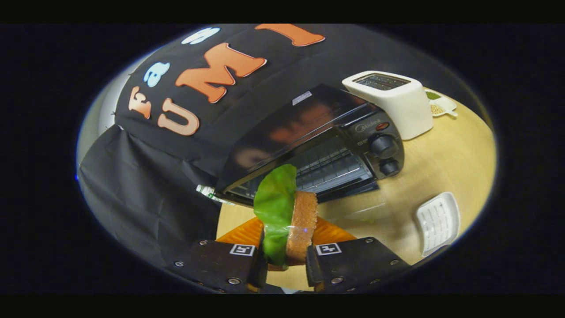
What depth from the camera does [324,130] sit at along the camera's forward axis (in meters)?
0.15

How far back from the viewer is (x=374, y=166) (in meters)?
0.18

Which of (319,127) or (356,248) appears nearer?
(356,248)

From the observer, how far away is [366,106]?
0.13 meters

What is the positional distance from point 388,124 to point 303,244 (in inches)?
6.12

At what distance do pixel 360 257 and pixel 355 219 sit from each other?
210mm

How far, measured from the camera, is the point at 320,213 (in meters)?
0.29

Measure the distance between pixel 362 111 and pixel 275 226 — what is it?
14.7 cm

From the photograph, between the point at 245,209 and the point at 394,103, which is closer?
the point at 394,103

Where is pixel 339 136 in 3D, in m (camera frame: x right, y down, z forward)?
(0.058, -0.035, 0.147)

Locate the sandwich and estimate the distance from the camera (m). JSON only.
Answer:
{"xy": [289, 217], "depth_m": 0.096}

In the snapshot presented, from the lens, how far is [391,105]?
177mm

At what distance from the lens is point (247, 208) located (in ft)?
1.80

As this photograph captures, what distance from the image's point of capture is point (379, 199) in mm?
218

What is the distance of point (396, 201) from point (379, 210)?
0.04m

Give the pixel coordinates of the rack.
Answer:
(331, 170)

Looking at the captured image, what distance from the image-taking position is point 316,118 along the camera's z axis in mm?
177

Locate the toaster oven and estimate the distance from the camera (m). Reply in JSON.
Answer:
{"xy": [318, 141], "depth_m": 0.159}

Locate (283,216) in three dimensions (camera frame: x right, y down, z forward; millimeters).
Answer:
(-2, 42, 97)

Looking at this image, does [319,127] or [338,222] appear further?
[338,222]
